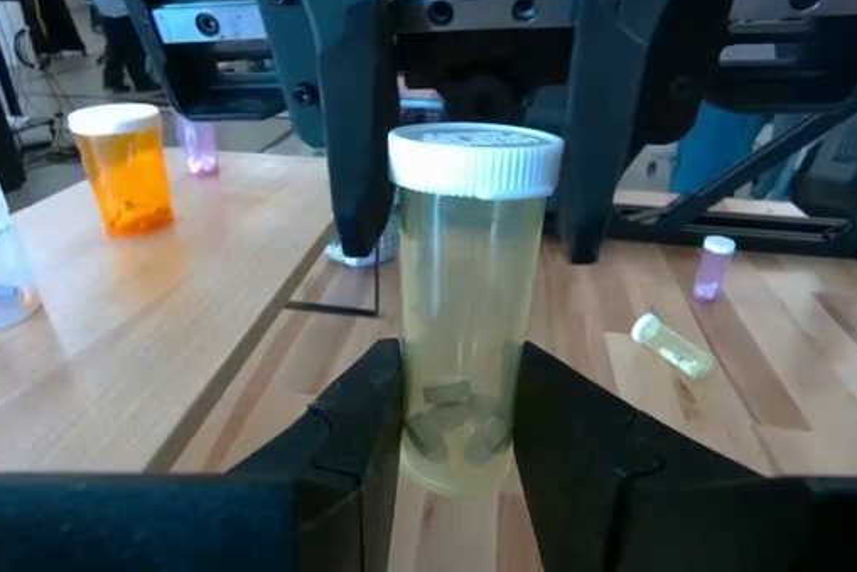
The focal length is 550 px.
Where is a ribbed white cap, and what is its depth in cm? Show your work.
Location: (456, 159)
Edges: (390, 161), (559, 161)
Apparent span = 559 − 390 = 169 px
True span ≈ 2.5 cm
Distance from the camera = focal length × true span ÷ apparent span = 550 × 2.5 ÷ 169 = 8.1 cm
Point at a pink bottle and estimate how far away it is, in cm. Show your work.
Location: (719, 245)
Edges: (706, 300), (721, 236)
Apparent span = √((721 − 706)² + (300 − 236)²) = 66 px
True span ≈ 6.5 cm
Distance from the camera = focal length × true span ÷ apparent span = 550 × 6.5 ÷ 66 = 54.2 cm
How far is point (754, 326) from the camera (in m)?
0.504
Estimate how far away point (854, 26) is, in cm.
11.5
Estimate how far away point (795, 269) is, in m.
0.608
